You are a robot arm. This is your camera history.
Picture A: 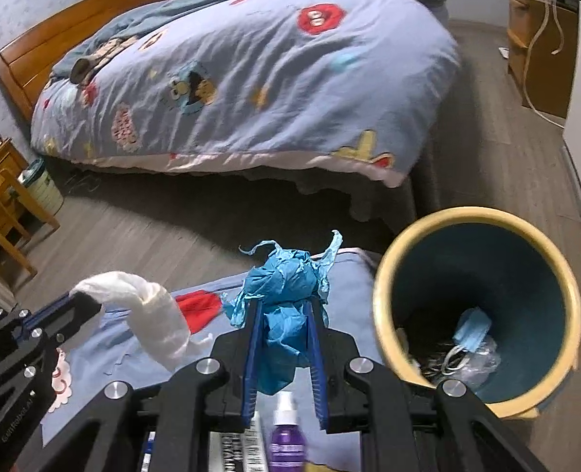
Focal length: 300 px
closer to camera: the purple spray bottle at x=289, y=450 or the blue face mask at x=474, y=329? the purple spray bottle
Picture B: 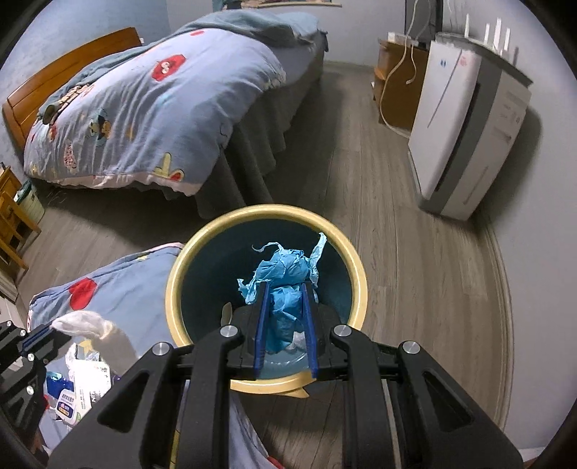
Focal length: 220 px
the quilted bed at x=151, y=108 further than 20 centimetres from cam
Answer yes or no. yes
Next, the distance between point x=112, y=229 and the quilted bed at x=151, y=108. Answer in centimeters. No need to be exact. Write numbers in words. sixty-two centimetres
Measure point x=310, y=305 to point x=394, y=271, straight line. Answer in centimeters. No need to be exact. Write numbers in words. fifty-four centimetres
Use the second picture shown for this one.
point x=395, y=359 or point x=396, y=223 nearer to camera point x=395, y=359
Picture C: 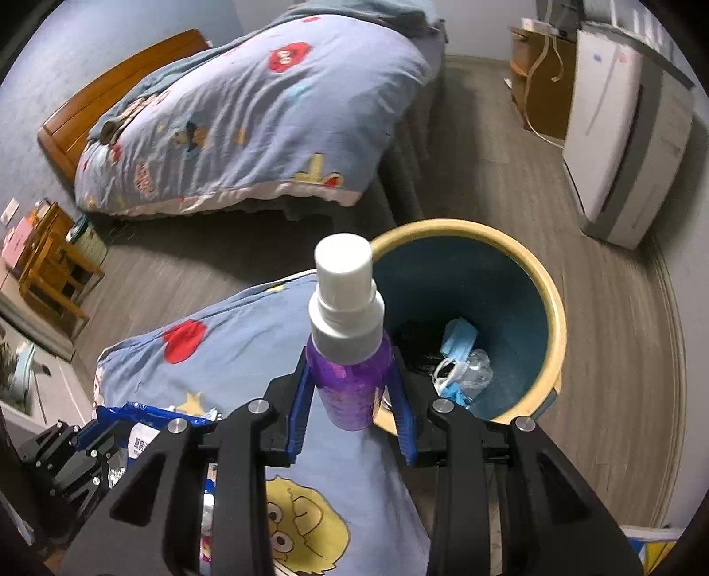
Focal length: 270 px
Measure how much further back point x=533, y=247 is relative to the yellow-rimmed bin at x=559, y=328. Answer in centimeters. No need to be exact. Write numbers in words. thirty-six centimetres
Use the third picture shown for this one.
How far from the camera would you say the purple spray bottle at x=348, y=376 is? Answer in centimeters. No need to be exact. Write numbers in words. nine centimetres
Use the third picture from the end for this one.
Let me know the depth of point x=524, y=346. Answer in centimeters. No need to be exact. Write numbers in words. thirty-two centimetres
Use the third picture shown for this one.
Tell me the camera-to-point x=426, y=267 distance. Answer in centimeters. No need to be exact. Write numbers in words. thirty-seven centimetres
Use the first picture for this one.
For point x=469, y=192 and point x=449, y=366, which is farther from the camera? point x=469, y=192
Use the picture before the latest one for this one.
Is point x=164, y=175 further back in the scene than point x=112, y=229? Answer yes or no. no
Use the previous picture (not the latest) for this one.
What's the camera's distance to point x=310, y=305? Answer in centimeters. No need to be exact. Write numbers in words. ten centimetres
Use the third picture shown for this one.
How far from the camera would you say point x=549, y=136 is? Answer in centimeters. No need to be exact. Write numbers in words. eighty-four centimetres
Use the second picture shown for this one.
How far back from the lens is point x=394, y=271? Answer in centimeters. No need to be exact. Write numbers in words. fifty-five centimetres
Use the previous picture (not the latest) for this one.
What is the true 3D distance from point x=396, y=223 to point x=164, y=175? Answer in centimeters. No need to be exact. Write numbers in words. sixty-five centimetres
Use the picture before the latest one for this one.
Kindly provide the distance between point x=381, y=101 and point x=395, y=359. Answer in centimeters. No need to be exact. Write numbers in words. one hundred twenty-six centimetres
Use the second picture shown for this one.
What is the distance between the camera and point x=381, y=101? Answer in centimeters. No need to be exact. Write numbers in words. ninety-five centimetres
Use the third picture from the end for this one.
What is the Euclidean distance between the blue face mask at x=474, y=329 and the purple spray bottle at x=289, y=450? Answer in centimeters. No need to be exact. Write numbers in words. thirty-seven centimetres
